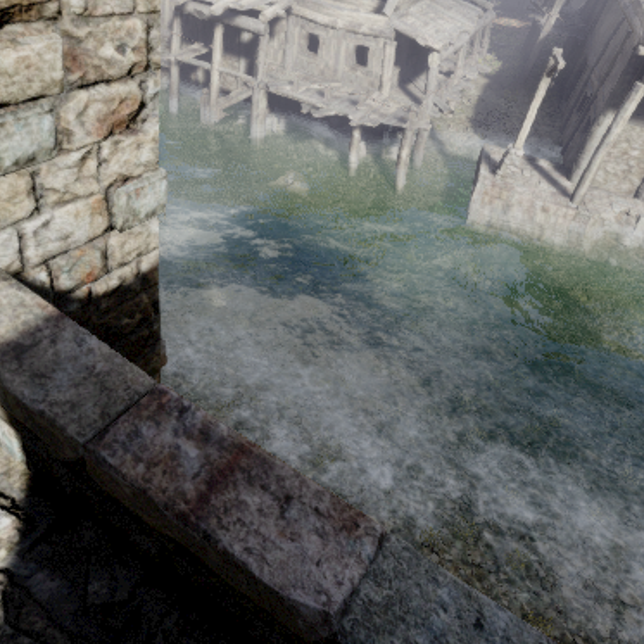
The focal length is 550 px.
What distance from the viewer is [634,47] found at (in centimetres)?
1890

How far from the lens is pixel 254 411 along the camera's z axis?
12.4 meters

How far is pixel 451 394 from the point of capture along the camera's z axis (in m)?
14.2

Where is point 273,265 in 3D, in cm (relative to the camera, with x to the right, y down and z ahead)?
(-159, -187, 1753)

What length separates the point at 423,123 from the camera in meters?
22.2

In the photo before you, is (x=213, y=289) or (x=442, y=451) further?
(x=213, y=289)

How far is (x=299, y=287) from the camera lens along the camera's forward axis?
16764 mm

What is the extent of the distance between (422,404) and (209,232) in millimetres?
9344

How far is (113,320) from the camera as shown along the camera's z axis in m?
4.01

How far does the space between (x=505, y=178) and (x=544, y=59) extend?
53.1 feet

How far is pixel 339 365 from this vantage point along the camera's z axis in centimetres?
1431

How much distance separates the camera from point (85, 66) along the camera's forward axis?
107 inches

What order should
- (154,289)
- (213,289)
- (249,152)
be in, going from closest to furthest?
(154,289) < (213,289) < (249,152)

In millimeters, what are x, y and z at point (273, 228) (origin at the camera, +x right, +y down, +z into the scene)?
(-1756, -3350, 19290)

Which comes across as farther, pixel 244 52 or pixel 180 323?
pixel 244 52

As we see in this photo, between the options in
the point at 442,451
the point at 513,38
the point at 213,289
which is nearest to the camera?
the point at 442,451

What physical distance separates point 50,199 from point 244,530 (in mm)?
2081

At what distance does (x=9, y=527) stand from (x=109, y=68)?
243 centimetres

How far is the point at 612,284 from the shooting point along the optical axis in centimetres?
1945

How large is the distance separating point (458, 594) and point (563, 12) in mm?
35909

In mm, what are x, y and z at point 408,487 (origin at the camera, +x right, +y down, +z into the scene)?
(1708, 3297, 11570)

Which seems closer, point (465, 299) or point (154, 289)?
point (154, 289)

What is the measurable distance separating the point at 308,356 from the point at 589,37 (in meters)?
23.7
